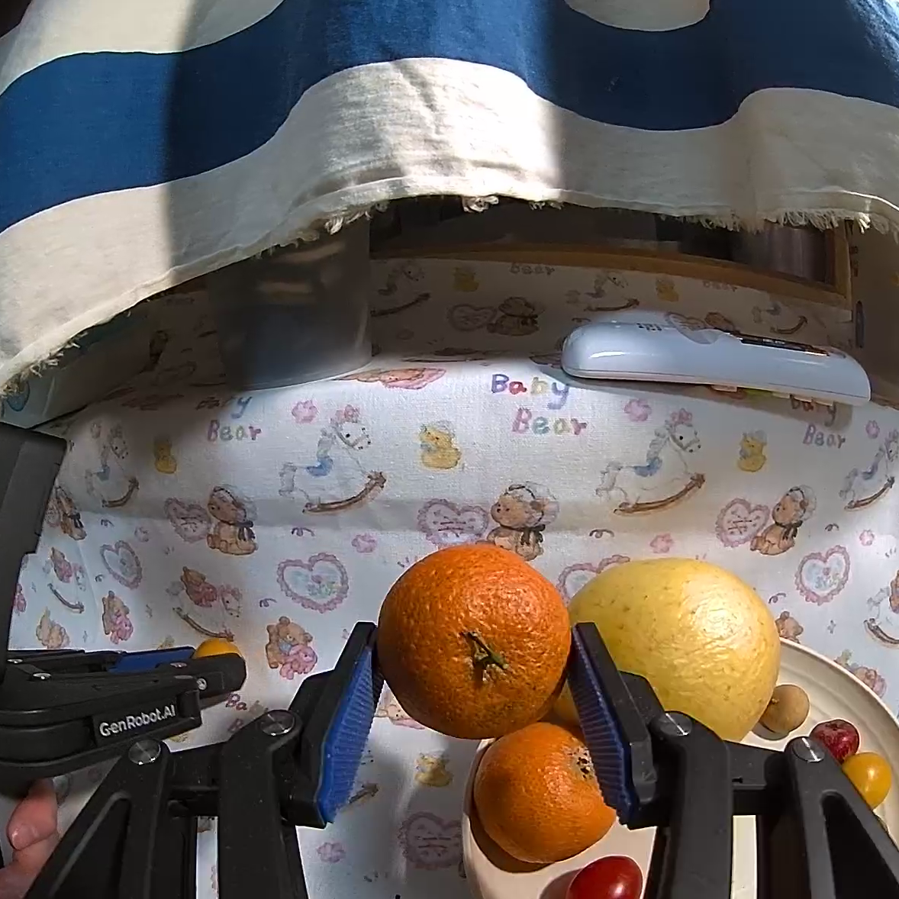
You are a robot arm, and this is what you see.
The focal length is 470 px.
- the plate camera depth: 0.116m.
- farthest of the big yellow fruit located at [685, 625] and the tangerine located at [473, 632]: The big yellow fruit.
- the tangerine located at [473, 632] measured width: 0.046m.
